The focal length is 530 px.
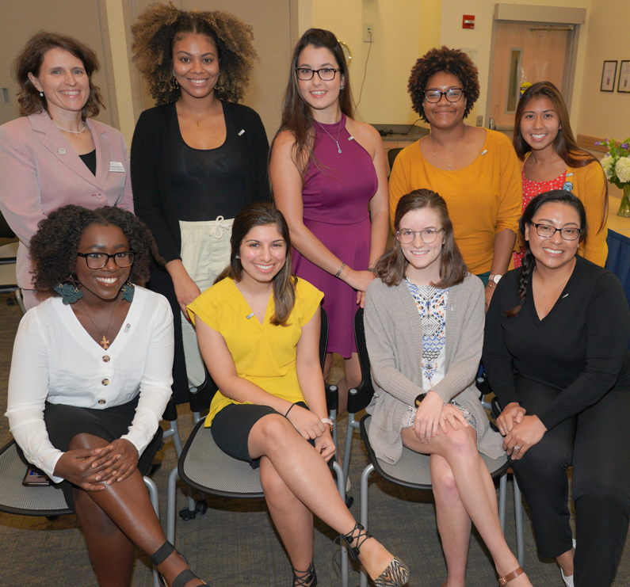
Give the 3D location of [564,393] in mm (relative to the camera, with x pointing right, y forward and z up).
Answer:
(871, 1857, -348)

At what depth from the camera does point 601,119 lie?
628cm

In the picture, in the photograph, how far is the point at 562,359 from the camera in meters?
1.94

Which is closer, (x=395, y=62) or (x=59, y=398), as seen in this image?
(x=59, y=398)

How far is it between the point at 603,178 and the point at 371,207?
3.35 feet

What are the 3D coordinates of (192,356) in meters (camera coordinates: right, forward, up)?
(-0.56, 2.41, -0.29)

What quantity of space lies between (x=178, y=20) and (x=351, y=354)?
1546 millimetres

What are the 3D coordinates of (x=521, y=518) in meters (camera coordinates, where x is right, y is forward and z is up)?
(0.76, 1.96, -0.83)

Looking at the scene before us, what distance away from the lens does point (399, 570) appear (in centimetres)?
158

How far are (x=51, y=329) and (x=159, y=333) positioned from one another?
345 millimetres

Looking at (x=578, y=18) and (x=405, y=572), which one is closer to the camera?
(x=405, y=572)

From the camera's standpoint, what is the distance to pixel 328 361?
7.97 feet

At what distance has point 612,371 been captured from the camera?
1.83 m

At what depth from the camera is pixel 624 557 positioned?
2.02 metres

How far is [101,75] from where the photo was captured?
461 cm

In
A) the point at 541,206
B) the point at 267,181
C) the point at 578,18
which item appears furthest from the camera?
the point at 578,18

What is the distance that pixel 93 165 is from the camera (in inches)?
83.2

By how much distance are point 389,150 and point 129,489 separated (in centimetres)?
462

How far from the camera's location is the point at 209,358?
1.94m

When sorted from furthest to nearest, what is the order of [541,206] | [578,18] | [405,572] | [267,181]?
[578,18]
[267,181]
[541,206]
[405,572]

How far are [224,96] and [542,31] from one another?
18.9 feet

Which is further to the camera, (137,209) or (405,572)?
(137,209)

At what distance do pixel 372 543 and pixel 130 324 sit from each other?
1071 mm
